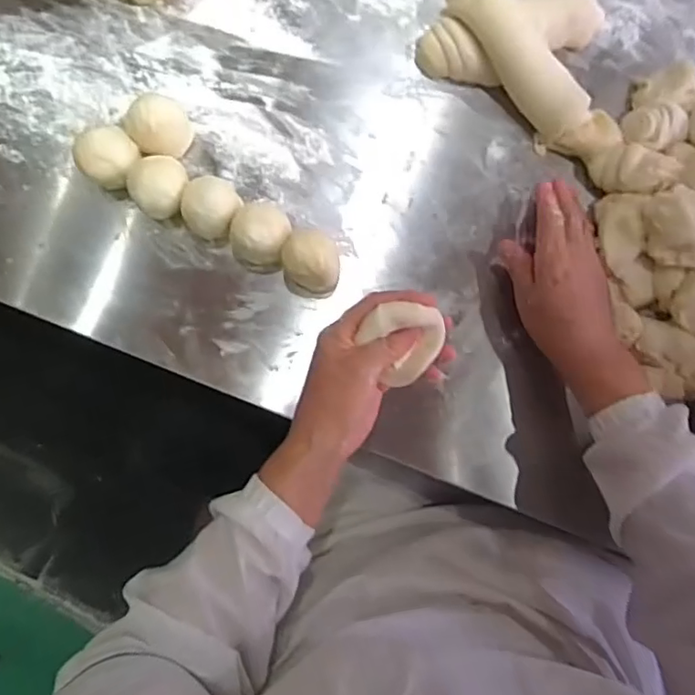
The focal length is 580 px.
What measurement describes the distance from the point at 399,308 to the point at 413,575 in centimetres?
24.2

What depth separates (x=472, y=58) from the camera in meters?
0.56

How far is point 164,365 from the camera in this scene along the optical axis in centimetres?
53.5

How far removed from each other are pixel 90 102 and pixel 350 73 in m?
0.26

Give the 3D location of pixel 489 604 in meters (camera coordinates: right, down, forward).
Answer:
(0.116, 0.210, 0.474)

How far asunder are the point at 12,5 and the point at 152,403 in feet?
2.89

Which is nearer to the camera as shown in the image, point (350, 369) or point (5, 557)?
point (350, 369)

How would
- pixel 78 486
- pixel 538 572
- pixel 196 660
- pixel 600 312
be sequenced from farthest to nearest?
pixel 78 486, pixel 538 572, pixel 600 312, pixel 196 660

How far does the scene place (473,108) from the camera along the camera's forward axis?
0.58m

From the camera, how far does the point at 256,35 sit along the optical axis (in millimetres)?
583

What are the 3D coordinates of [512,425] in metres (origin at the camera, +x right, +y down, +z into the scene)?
(0.154, 0.073, 0.543)

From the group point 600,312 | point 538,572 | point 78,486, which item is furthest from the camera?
point 78,486

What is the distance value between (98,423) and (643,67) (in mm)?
1202

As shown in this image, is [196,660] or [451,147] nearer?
[196,660]

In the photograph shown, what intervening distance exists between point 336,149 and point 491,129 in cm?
15.5

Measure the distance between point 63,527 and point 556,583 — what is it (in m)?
1.15

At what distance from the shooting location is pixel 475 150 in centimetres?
57.2

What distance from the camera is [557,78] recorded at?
54.3cm

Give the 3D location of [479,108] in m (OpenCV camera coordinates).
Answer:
(0.131, -0.238, 0.577)

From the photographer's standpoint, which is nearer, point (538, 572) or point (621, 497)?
point (621, 497)

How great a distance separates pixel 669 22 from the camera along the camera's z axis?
0.60 metres

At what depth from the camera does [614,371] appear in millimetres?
468

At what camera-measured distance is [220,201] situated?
0.52 m
